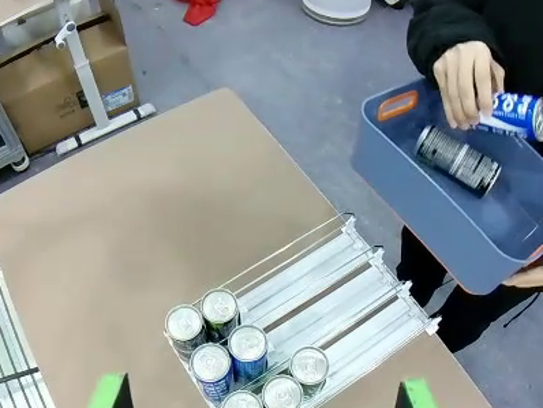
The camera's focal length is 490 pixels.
Question: What's the length of the vector from the spot at pixel column 218, row 247 to the dark can located at column 457, row 161? [centimeters] Answer in JSON.
Answer: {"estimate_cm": 43}

Question: Estimate how far the spot at pixel column 240, row 15 lies from the spot at pixel column 266, row 53 in the physical scene. [centimeters] Answer in JSON.
Answer: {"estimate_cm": 37}

Question: Okay, how far behind the dark can located at column 457, row 161 does the spot at pixel column 300, row 306 sit? [centimeters] Answer in JSON.
Answer: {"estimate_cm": 14}

Question: Give me the depth of the spot at pixel column 240, row 15. [centimeters] Answer in JSON.
Answer: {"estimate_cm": 264}

Question: camera to the spot at pixel column 266, row 53 distance pls
[centimeters] Answer in JSON.
Answer: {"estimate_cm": 246}

